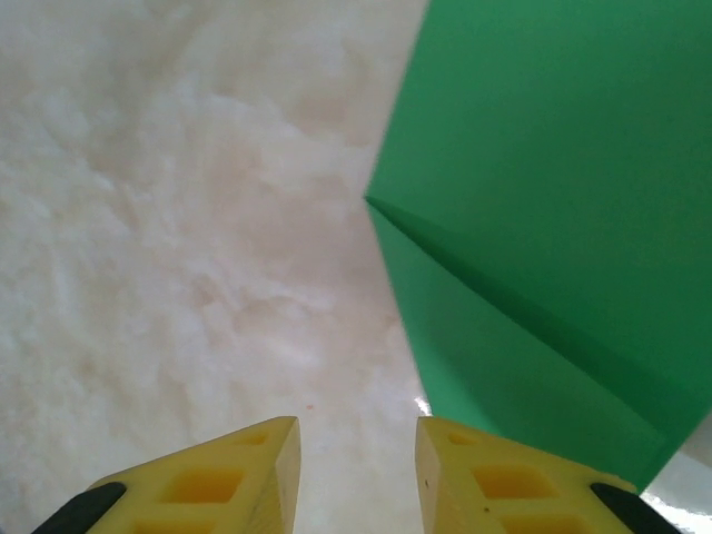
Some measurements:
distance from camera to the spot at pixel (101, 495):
0.061 m
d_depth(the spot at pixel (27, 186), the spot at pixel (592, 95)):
0.146 m
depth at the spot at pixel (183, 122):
0.167 m
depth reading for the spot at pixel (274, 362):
0.159 m
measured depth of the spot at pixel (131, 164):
0.188 m
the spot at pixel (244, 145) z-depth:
0.152 m
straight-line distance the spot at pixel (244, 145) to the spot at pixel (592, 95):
0.108 m
